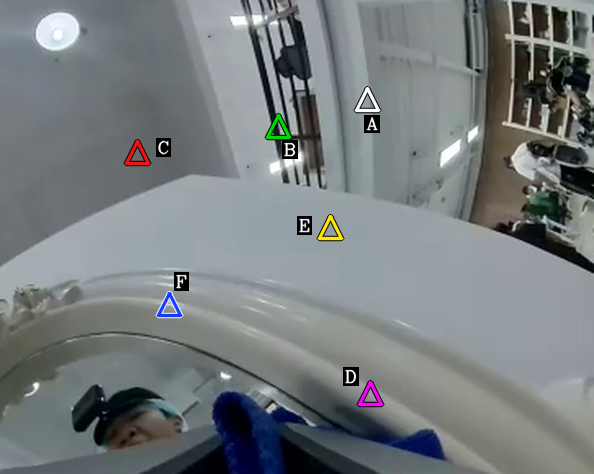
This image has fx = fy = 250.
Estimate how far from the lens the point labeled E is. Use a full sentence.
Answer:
The camera's distance to the point labeled E comes out to 0.30 m.
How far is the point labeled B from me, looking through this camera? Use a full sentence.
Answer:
The estimated depth of the point labeled B from the camera is 3.16 m.
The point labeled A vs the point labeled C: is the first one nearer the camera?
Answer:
Yes.
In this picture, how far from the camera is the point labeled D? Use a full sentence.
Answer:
The camera sees the point labeled D at a depth of 0.10 m.
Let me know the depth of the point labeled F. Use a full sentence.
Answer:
Along the camera's viewing axis, the point labeled F is 0.16 m out.
